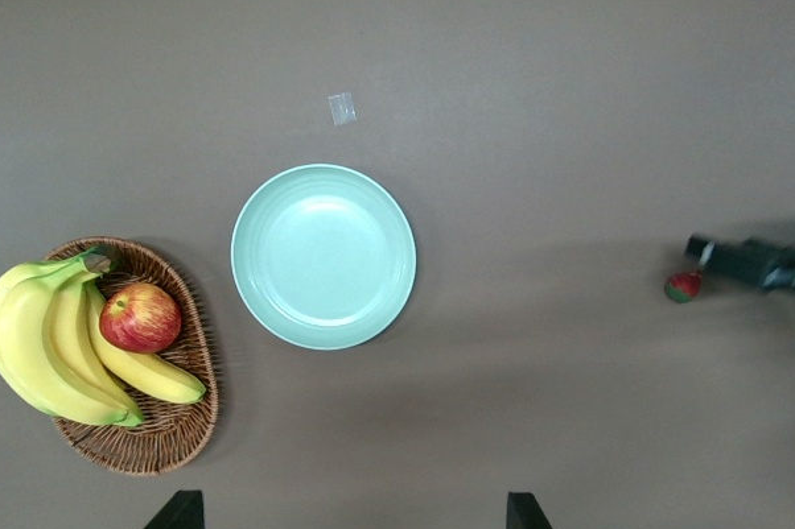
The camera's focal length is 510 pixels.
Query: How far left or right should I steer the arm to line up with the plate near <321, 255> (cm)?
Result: Looks like 6.5cm left.
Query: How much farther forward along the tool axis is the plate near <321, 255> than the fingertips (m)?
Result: 0.406m from the fingertips.
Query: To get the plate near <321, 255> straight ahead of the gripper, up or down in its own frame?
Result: Shift up.
